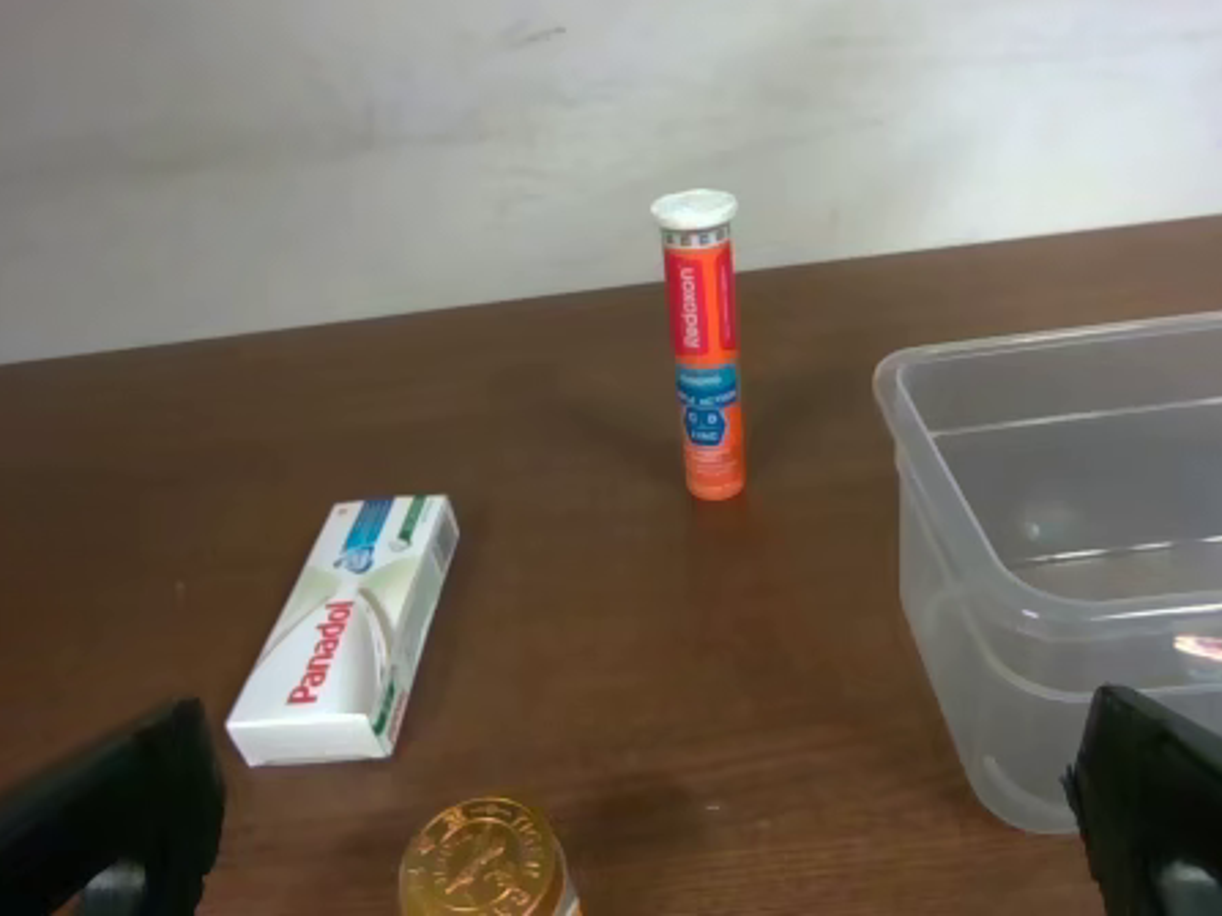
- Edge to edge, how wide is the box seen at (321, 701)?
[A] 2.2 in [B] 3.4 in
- A
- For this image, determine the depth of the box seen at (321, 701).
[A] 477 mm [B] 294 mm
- B
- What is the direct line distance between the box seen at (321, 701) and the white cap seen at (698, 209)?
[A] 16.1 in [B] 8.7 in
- B
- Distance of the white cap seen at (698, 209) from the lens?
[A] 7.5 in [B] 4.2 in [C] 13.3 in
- C
